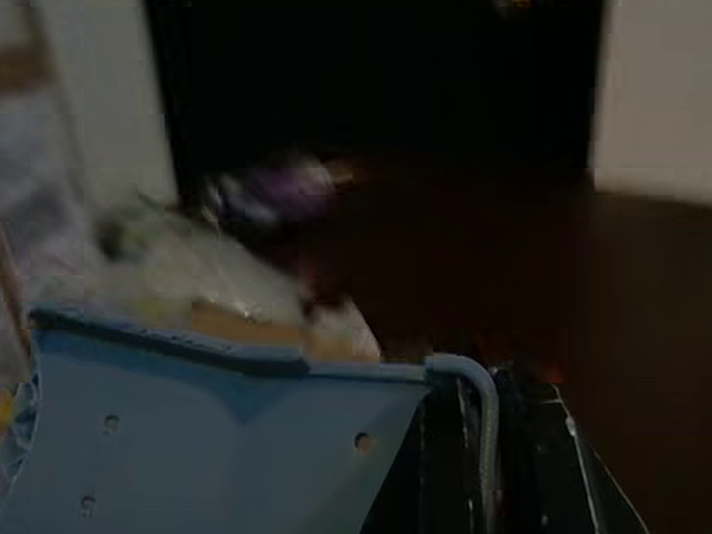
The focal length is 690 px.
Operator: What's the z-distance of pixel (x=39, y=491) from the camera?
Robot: Around 4.8 inches.
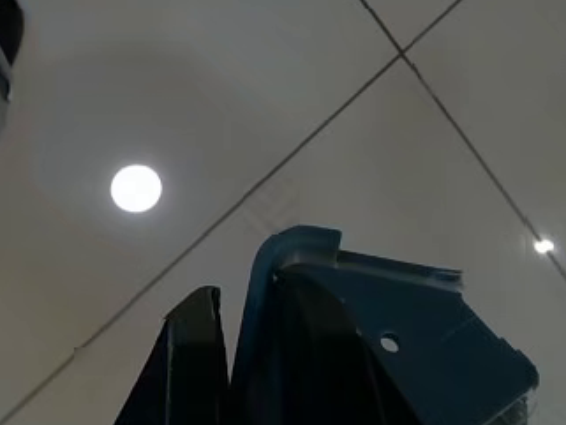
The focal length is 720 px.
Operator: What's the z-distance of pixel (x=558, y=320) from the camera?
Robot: Around 35.3 inches.
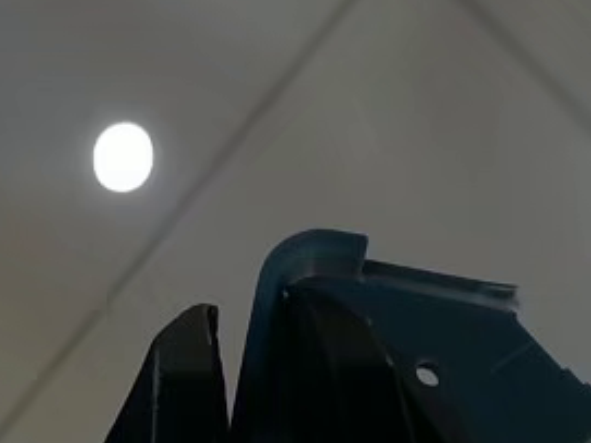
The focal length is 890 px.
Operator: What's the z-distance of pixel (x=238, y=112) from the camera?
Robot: Around 27.0 inches.
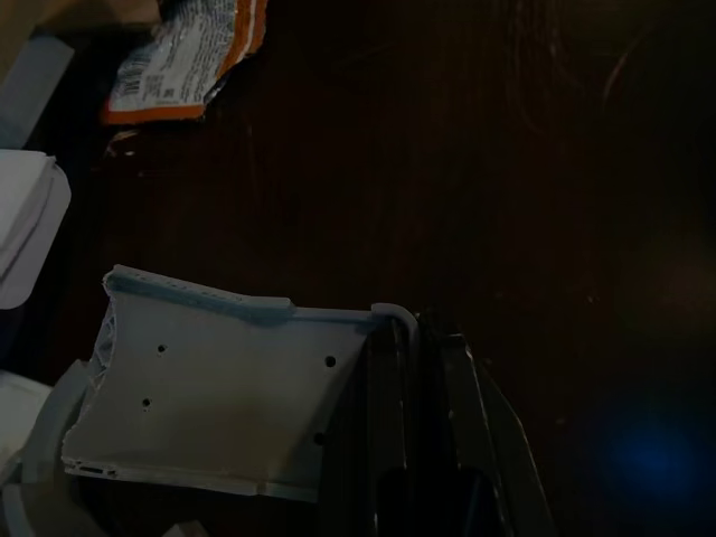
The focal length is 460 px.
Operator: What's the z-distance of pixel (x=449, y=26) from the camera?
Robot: Around 6.5 inches.
